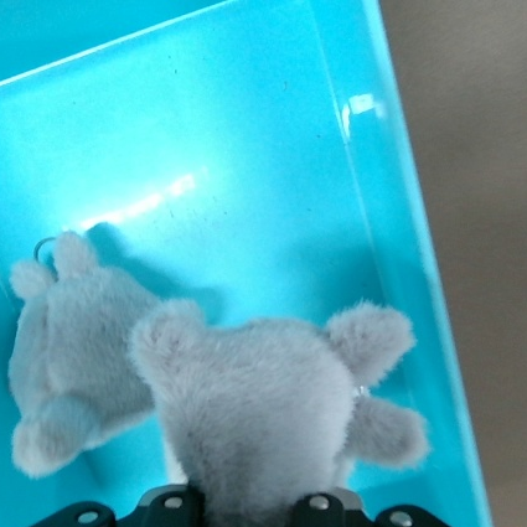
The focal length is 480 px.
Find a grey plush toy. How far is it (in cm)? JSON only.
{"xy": [78, 391], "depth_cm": 21.7}
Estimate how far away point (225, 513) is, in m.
0.118
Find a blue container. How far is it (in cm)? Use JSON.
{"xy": [232, 135], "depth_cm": 25.6}
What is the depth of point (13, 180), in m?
0.266
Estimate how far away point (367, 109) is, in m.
0.205
